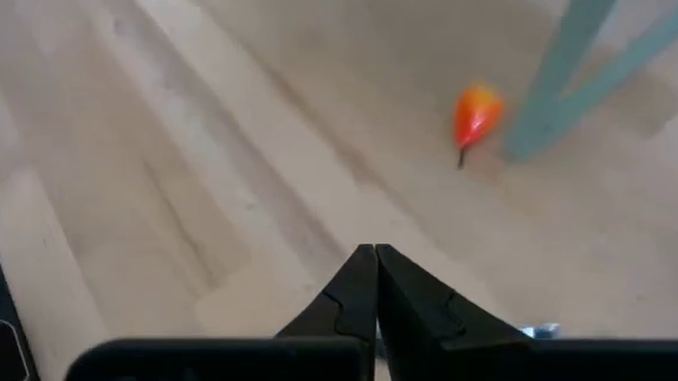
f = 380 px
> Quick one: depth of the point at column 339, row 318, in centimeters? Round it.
6
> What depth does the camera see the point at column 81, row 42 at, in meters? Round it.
0.32
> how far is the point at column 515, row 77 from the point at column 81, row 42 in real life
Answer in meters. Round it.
0.35
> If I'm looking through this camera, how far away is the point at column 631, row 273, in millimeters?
206
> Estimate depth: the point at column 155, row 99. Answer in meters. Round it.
0.29
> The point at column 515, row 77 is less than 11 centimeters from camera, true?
No.
